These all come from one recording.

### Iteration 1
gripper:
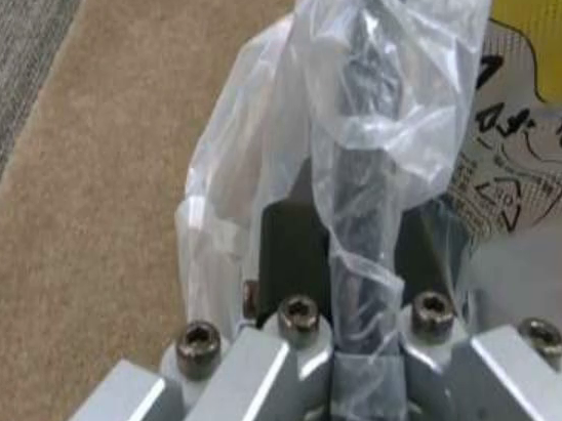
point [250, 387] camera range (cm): 8.0
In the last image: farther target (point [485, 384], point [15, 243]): point [15, 243]

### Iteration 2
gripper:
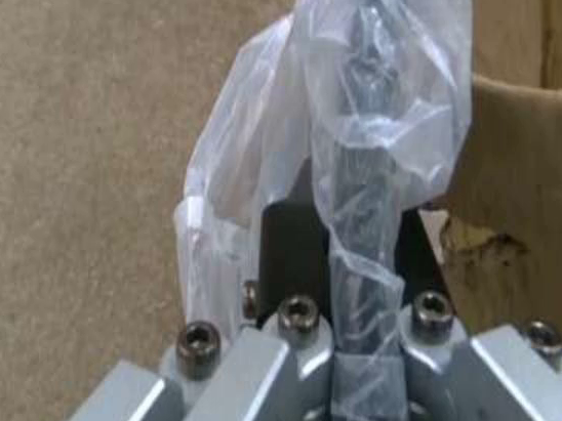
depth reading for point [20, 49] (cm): 40.6

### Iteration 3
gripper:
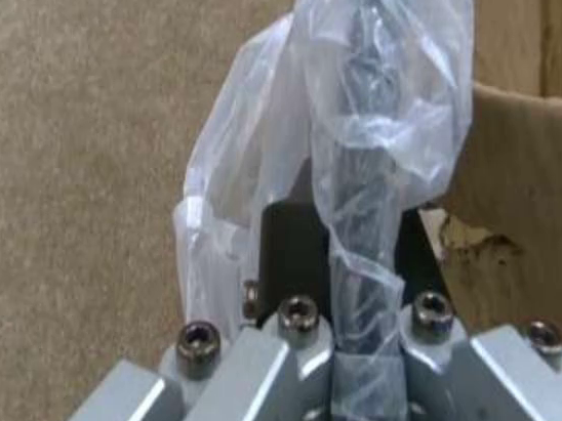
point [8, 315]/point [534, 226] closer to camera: point [534, 226]
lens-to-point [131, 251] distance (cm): 38.1

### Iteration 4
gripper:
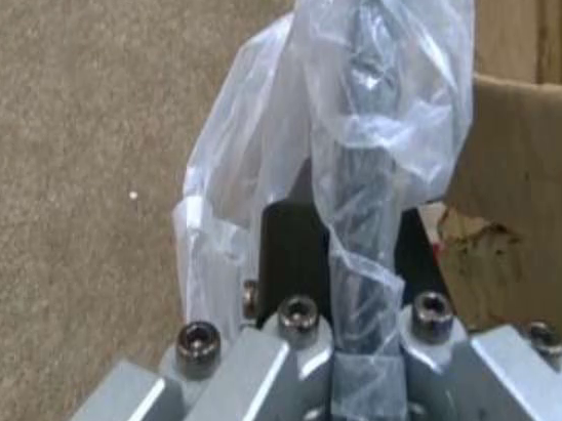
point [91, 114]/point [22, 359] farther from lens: point [91, 114]
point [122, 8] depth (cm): 41.8
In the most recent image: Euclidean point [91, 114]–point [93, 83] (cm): 2.1
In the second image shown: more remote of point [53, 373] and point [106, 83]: point [106, 83]
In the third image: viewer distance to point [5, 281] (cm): 36.1
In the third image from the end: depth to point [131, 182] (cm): 38.4
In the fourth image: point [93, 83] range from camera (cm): 39.6
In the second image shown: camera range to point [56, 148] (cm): 38.5
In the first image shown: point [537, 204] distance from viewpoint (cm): 24.9
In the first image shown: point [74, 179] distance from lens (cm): 41.8
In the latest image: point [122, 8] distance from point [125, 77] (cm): 5.1
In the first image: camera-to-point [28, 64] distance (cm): 45.1
